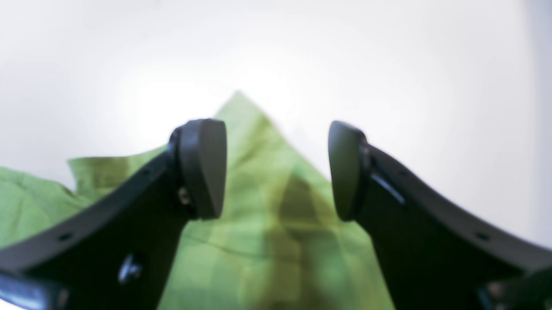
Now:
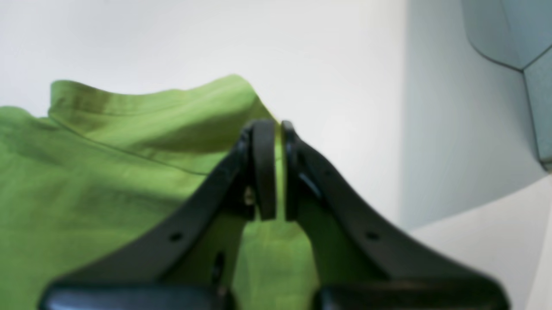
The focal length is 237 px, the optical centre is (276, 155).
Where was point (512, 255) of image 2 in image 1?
out of view
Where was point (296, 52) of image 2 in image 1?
[367, 90]
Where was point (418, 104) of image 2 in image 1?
[547, 161]
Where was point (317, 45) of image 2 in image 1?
[395, 76]
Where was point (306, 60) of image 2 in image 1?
[381, 100]
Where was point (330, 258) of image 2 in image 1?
on the gripper
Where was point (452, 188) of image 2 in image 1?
out of view
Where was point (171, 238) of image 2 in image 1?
on the gripper
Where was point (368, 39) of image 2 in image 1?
[472, 60]
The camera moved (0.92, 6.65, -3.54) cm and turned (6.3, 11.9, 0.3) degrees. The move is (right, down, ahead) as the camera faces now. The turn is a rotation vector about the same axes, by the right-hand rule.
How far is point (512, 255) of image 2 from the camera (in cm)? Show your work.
Same point in image 1: out of view, so can't triangulate
Depth by eye ≈ 17.2 cm
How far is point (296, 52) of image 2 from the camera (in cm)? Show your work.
Same point in image 1: (367, 90)
Lens distortion: small
Corrected for the turn = (367, 90) rotated by (-6.3, -11.9, -0.3) degrees = (312, 120)
Parallax in y = 120 − 52 = 68 px
Pixels from centre = 120 − 155 = -35 px
Depth = (focal length × move down − pixels from centre × move ahead) / parallax = (237 × 6.65 − (-35) × (-3.54)) / 68 = (1576.05 − 123.9) / 68 = 1452.15 / 68 = 21.4 cm
